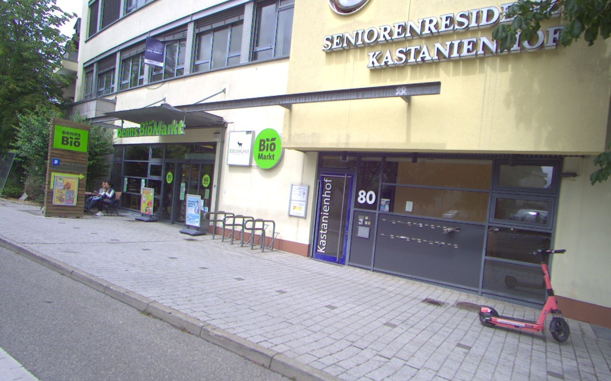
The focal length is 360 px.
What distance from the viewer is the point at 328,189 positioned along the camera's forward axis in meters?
9.24

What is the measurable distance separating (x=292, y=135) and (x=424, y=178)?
3581 mm

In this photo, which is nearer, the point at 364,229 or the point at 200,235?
the point at 364,229

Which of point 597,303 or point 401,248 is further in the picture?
point 401,248

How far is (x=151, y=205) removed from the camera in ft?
44.1

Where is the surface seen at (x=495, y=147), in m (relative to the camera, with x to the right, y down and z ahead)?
(3.35, -0.73, 6.25)

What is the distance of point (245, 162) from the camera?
35.7 feet

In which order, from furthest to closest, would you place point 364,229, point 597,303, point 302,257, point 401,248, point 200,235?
point 200,235 > point 302,257 > point 364,229 > point 401,248 > point 597,303

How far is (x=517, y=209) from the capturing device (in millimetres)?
9240

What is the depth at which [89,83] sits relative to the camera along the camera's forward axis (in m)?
21.0

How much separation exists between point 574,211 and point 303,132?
5674 mm

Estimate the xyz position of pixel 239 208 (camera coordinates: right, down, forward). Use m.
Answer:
(-1.96, 0.52, 11.03)

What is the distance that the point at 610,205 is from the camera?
594cm

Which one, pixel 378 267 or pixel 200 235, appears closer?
pixel 378 267

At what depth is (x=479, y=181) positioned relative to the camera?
8525 millimetres

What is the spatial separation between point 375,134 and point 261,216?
434 centimetres

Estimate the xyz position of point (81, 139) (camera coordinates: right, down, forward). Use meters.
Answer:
(-7.16, -1.55, 12.12)

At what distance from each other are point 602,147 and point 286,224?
6.97 m

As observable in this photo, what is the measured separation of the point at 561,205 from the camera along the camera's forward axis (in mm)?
6318

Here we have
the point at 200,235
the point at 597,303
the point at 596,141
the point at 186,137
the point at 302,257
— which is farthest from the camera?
the point at 186,137

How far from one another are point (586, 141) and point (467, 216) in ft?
11.2

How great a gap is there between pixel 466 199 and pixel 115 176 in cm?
1476

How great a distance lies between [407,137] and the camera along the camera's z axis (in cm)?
718
